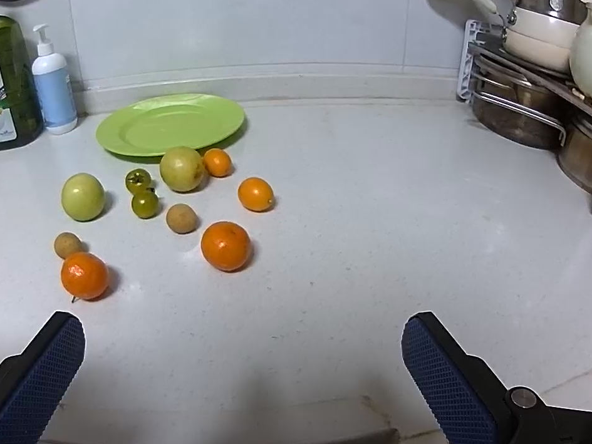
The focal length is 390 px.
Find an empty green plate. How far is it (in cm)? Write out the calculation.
Location: (170, 127)
Edges: (96, 138), (244, 111)
Span in pixels = √((244 − 96)² + (138 − 111)²) = 150 px
Real span ≈ 22.4 cm
Depth = focal length × real span ÷ span in pixels = 390 × 22.4 ÷ 150 = 58.2 cm
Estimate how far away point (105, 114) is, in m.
0.659
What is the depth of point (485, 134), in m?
0.554
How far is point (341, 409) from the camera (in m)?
0.217
